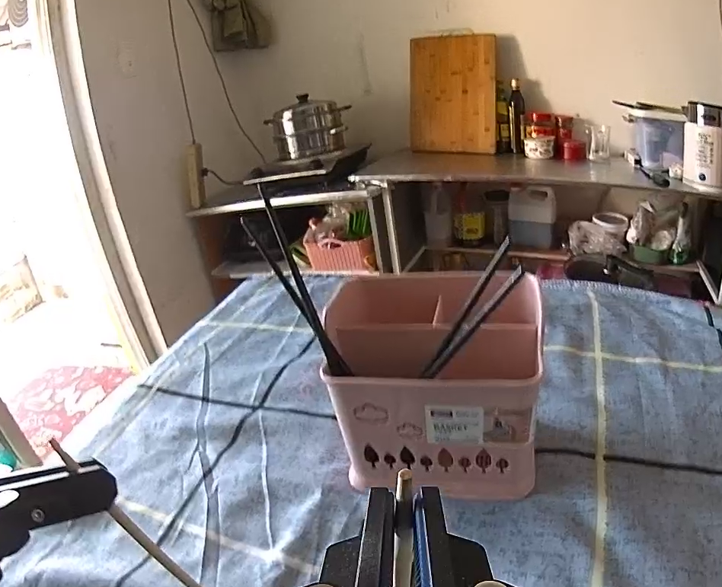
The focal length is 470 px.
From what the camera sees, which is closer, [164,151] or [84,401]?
[164,151]

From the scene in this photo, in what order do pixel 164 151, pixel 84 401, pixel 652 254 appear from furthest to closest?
pixel 84 401 → pixel 164 151 → pixel 652 254

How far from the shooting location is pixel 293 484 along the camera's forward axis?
35.5cm

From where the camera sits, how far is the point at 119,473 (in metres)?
0.404

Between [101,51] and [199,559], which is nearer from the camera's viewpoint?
[199,559]

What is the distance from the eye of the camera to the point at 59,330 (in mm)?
2721

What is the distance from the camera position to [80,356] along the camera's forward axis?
2.258m

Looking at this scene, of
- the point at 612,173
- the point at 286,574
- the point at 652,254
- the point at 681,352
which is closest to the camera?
the point at 286,574

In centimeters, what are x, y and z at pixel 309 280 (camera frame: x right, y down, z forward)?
(-8.0, -2.1, 72.8)

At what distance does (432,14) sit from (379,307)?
4.962 feet

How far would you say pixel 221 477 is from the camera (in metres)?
0.378

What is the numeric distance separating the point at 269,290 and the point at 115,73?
3.654 ft

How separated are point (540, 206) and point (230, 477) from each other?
1384 millimetres

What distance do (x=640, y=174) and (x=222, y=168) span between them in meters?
1.446

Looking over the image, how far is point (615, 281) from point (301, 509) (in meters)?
1.214

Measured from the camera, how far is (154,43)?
4.433 feet

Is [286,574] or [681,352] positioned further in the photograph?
[681,352]

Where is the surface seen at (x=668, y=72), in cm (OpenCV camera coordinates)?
(98.1, -80.5, 120.0)

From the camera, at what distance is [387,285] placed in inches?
14.38

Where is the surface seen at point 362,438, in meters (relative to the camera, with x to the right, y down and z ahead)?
(0.000, 0.104, 0.326)

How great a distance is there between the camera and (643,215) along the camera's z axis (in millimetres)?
1292

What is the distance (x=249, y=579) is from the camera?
0.279 metres

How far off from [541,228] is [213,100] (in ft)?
4.221
